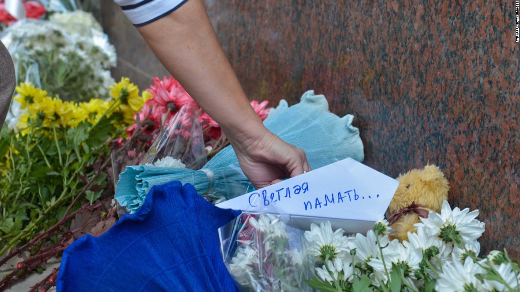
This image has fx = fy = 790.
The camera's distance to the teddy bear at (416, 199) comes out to 108.8 centimeters.
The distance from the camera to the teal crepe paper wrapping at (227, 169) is 114.2 centimeters.
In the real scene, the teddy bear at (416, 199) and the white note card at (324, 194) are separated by 14.9 centimeters, point to point.
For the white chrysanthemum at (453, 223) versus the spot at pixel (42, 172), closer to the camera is the white chrysanthemum at (453, 223).
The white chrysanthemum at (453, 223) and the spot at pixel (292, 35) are 63.2 centimeters apart.
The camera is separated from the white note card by 102.0 centimeters.
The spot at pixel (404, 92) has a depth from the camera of 116.6 centimeters.
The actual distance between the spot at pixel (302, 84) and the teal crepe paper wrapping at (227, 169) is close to 36.6 centimeters.
